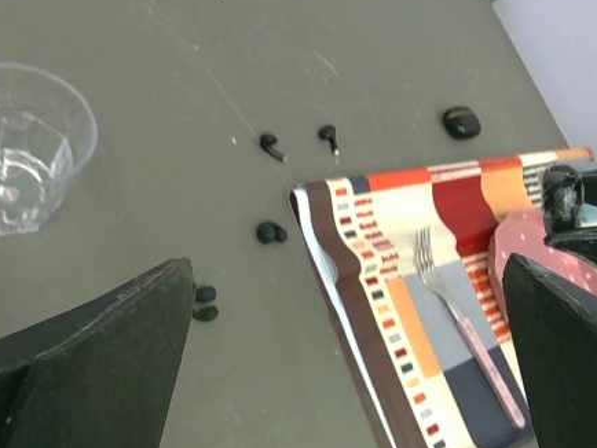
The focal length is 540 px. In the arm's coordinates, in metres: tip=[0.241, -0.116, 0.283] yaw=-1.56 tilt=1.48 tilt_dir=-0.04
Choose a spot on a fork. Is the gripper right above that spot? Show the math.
Fork: at (432, 279)
Going straight down, the gripper lands at: (126, 433)
Gap right in the image ~ 0.264 m
Gap up in the image ~ 0.176 m
Image right, in the arm's axes = (cos(yaw), sin(yaw)) = (cos(-1.56), sin(-1.56)) = (0.011, -1.000)
Image up, in the arm's axes = (-sin(yaw), cos(yaw)) = (1.000, 0.011)
Move = gap right * image right + gap up * image up = 0.264 * (0.011, -1.000) + 0.176 * (1.000, 0.011) = (0.179, -0.262) m
New position = tip + move = (0.241, -0.116) + (0.179, -0.262) = (0.420, -0.378) m
Distance to move = sqrt(0.179**2 + (-0.262)**2) = 0.317 m
Lined up (within 0.02 m)? 0.317 >= 0.02, so no
